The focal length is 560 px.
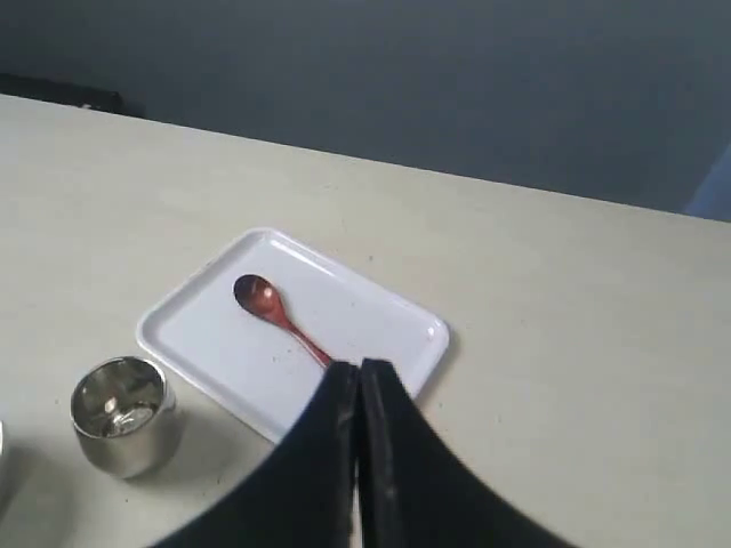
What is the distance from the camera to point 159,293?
1.893ft

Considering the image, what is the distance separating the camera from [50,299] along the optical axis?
1.848 feet

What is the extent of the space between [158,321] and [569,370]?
1.318 feet

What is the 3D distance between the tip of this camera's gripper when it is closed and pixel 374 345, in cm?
43.4

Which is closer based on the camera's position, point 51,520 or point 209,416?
point 51,520

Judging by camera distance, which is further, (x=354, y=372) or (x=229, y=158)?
(x=229, y=158)

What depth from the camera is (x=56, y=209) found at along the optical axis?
0.649 metres

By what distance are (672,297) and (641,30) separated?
0.425 m

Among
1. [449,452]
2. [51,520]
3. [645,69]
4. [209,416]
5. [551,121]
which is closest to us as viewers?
[449,452]

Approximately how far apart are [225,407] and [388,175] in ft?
1.214

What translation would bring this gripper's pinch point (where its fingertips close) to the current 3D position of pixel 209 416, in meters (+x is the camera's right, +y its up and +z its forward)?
(-0.133, -0.112, 0.370)

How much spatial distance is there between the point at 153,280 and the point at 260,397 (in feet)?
0.600

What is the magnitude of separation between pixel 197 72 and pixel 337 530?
3.698 feet

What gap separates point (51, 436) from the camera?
0.469 m

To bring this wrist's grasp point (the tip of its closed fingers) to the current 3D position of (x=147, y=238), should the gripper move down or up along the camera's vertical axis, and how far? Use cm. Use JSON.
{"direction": "up", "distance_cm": 4.6}

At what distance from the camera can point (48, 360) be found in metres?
0.518

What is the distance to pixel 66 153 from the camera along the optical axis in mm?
718

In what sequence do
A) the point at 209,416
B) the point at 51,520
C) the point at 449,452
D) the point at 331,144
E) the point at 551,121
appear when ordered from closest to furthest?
the point at 449,452 → the point at 51,520 → the point at 209,416 → the point at 551,121 → the point at 331,144

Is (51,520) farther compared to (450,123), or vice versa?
(450,123)

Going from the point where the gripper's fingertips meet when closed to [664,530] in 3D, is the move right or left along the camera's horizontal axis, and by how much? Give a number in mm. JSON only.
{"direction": "right", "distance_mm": 240}

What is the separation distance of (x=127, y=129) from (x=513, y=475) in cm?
63.2

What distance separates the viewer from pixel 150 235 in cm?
63.1

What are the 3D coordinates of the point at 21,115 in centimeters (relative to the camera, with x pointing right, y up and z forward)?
(-46.2, 18.2, 76.5)

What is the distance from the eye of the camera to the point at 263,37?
0.981 meters

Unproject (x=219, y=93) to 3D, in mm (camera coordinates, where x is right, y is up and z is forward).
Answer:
(-280, 306, 1097)

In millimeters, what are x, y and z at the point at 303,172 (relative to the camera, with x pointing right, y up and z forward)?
(-78, 100, 726)

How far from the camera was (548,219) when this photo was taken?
0.696 metres
